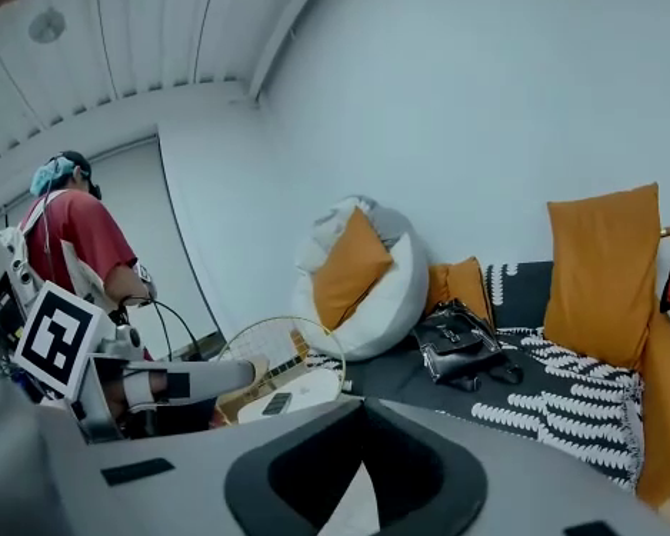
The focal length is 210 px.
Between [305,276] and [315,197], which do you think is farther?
[315,197]

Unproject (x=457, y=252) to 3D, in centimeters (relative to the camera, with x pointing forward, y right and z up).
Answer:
(89.6, 55.8, 8.2)

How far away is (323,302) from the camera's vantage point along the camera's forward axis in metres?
1.041

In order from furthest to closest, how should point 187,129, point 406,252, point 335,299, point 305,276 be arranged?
1. point 187,129
2. point 305,276
3. point 335,299
4. point 406,252

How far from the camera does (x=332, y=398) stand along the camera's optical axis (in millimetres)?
659

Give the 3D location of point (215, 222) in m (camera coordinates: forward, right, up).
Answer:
(1.748, -1.012, 0.397)

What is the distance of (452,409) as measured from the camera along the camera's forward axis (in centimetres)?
49.8

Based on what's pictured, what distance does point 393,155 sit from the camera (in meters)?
1.039

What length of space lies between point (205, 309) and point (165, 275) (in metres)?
0.452

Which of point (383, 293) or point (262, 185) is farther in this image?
point (262, 185)

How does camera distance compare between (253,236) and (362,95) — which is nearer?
(362,95)

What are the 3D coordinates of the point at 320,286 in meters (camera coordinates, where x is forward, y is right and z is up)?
(1.082, -0.072, -0.092)

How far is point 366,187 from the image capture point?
123.5cm

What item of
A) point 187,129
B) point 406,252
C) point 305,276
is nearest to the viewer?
point 406,252

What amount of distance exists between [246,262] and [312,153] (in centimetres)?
102.8

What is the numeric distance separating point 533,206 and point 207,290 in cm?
211.8

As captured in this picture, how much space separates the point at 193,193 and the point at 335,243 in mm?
1420

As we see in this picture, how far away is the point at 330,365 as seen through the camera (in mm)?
1044

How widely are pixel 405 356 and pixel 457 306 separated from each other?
312mm

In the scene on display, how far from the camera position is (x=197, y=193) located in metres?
1.696

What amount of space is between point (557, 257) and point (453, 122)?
681 mm

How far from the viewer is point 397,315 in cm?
78.2

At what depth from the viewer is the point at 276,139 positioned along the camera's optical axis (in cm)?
192.6
